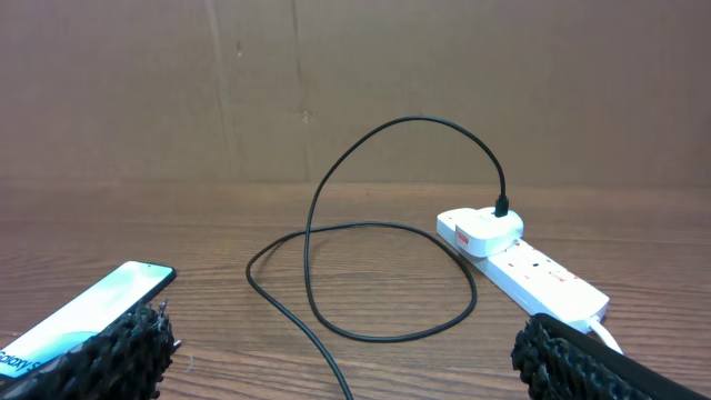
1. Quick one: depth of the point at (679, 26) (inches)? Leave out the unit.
19.1
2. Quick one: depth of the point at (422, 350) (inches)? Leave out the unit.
12.2
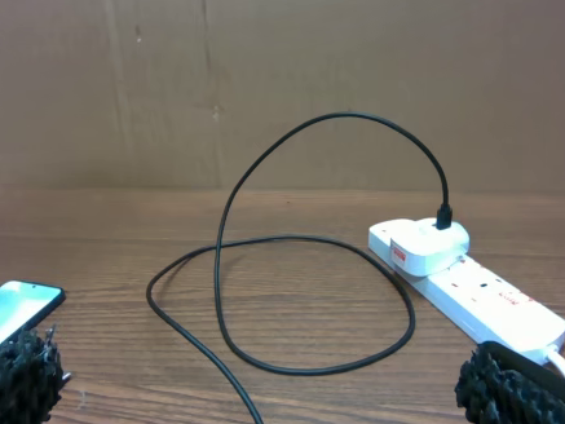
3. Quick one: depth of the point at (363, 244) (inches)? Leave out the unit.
19.3
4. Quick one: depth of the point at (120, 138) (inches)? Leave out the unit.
25.1
